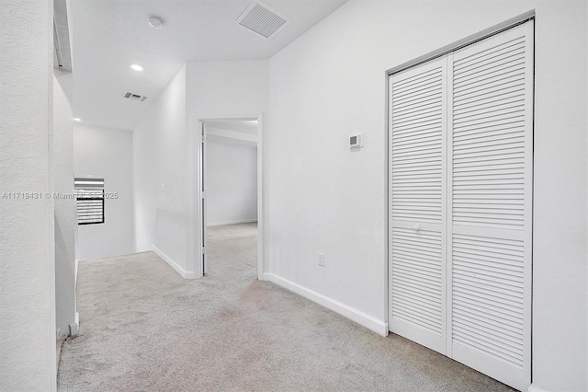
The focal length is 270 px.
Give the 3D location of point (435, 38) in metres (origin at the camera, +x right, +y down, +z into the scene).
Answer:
(0.90, -1.01, 1.75)

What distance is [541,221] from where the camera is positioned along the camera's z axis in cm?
137

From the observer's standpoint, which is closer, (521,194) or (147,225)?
(521,194)

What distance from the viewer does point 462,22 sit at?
163 centimetres

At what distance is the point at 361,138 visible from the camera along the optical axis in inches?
85.8

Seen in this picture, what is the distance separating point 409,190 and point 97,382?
2.26 metres

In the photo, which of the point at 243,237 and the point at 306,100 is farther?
the point at 243,237

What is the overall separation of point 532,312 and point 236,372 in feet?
5.41

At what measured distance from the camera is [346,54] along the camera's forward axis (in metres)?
2.29

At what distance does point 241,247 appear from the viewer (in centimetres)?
521

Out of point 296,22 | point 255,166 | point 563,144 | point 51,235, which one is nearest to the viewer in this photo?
point 51,235

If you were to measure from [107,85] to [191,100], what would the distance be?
5.63 ft

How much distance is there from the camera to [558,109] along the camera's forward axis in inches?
51.4

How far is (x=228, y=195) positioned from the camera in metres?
8.93

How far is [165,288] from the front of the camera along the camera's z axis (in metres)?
3.02

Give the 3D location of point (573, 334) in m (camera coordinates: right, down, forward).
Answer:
(1.30, 0.64, 1.27)

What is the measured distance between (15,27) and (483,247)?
2171mm

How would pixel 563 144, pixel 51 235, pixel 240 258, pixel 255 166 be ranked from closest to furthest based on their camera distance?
pixel 51 235, pixel 563 144, pixel 240 258, pixel 255 166

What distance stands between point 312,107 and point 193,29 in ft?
4.51

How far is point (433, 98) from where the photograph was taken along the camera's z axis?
1.83 m

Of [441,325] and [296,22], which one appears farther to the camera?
[296,22]

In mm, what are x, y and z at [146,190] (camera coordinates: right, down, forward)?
(-3000, -121, 5582)

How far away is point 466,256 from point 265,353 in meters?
1.42
